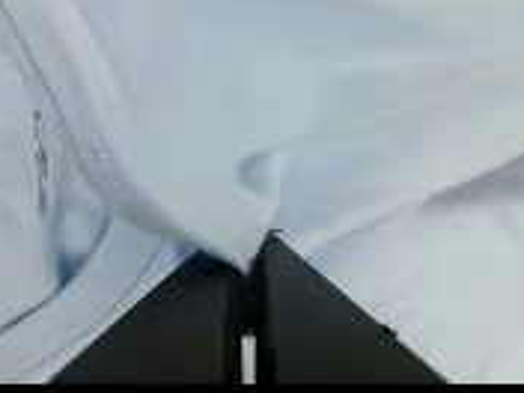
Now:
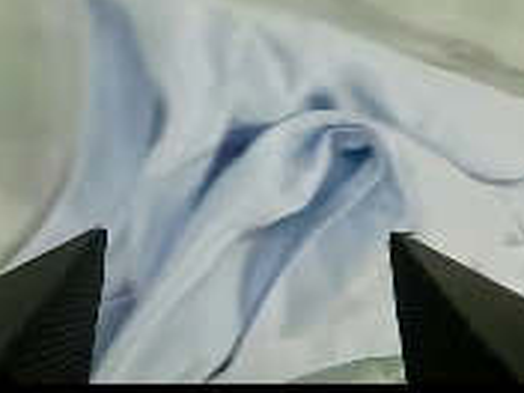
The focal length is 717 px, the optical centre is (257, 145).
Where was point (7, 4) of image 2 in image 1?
out of view
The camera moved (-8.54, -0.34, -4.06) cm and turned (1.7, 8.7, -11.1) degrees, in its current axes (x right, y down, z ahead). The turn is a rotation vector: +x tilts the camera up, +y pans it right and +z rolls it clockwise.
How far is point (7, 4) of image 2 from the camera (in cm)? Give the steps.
In image 1: out of view, so can't triangulate
Estimated depth ≈ 21.7 cm
